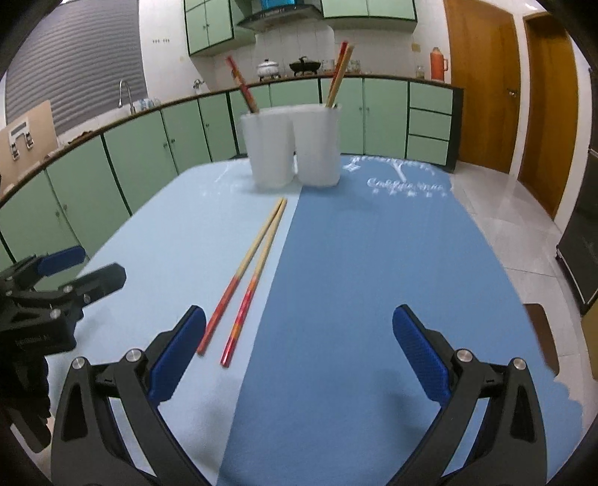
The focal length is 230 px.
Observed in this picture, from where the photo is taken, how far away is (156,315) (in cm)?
17.9

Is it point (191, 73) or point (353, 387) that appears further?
point (191, 73)

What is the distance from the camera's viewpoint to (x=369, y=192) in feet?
1.06

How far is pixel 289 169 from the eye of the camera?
1.159 feet

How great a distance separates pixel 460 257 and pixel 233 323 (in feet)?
0.76

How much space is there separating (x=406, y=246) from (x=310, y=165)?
19.0 centimetres

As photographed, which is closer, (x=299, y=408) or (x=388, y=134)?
(x=299, y=408)

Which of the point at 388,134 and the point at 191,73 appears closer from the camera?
the point at 388,134

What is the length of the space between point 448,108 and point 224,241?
1958 mm

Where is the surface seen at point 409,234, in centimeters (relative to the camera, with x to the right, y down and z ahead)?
(12.5, -1.1, 23.9)

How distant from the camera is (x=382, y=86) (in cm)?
140.5

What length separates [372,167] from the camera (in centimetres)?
39.9

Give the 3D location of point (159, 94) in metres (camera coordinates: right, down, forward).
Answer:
(-1.399, -1.494, 1.591)

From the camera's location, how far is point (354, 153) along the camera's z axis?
1.87 metres

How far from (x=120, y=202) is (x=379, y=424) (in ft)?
5.39

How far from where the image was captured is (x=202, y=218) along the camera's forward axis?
1.016 ft

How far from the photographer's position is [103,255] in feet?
0.88

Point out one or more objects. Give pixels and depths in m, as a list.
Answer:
- white two-cup utensil holder [292, 146]: 0.325 m
- darker blue mat [374, 280]: 0.195 m
